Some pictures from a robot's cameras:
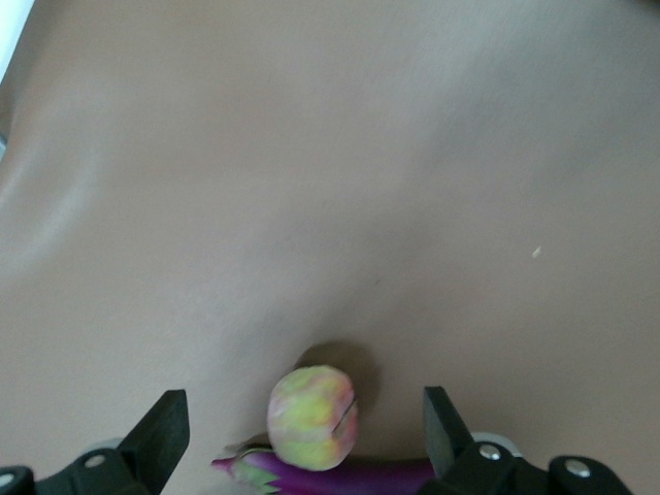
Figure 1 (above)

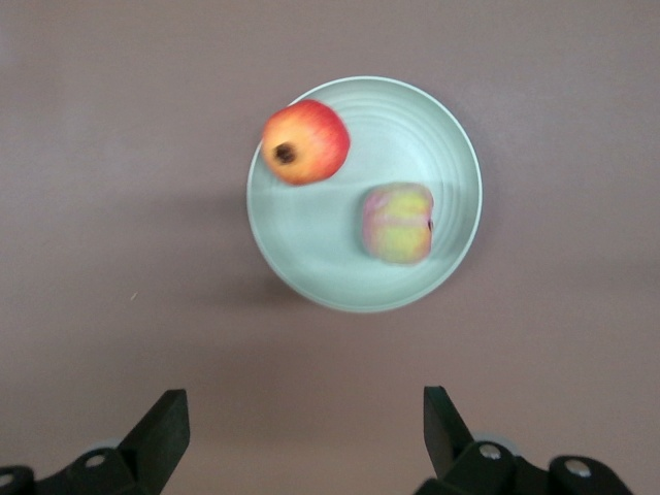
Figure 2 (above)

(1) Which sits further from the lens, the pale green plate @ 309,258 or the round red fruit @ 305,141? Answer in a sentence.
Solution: The pale green plate, it's more distant.
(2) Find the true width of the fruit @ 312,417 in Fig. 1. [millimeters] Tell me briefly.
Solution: Around 73 mm, I'd say.
